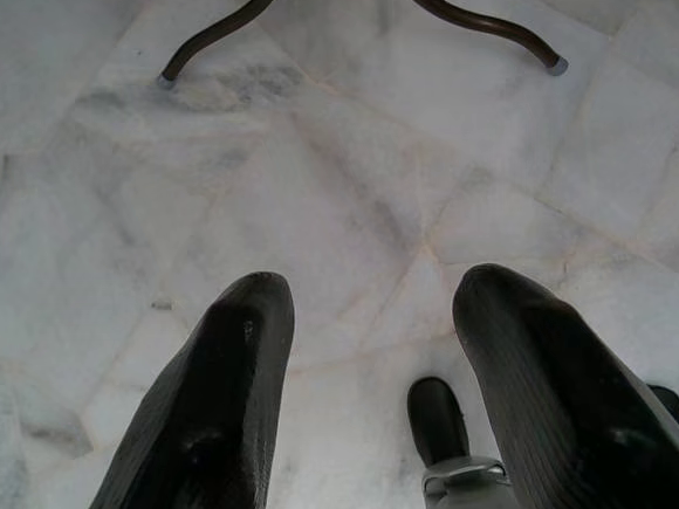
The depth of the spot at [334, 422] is 0.667 meters.
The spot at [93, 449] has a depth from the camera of 0.706 meters.
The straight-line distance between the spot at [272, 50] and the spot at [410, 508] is 0.737 meters.
